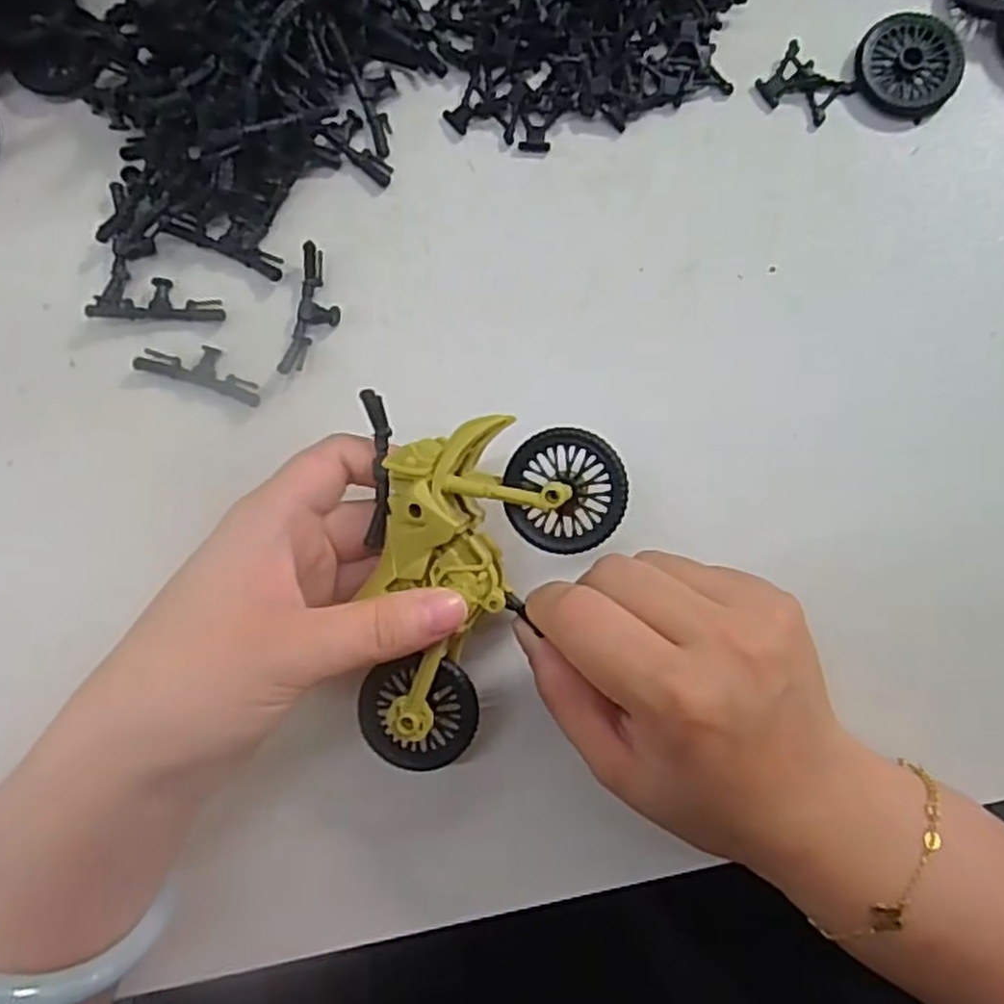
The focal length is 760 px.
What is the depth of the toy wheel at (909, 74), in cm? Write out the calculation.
Edge pixels: (853, 66), (965, 66)
Real size ≈ 4.1 cm
Size in the image = 965 - 853 = 112 px
Depth = focal length * real size / size in the image = 760 * 4.1 / 112 = 27.8 cm
